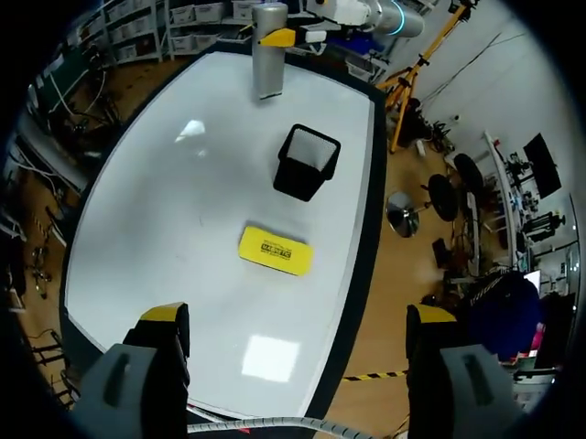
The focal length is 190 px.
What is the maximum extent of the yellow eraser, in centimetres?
11.0 centimeters
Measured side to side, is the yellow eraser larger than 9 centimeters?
no
